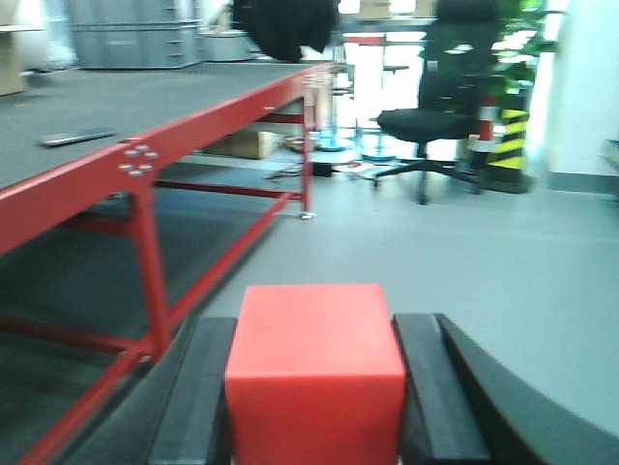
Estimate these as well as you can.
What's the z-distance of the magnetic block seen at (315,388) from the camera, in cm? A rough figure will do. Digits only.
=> 9
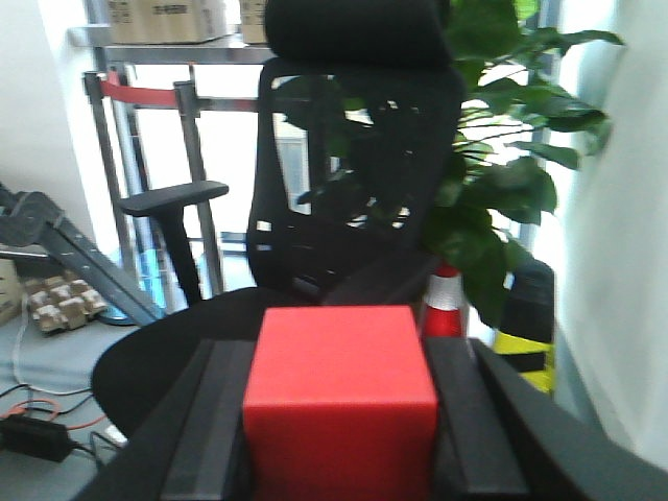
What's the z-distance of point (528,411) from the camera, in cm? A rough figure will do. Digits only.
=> 8
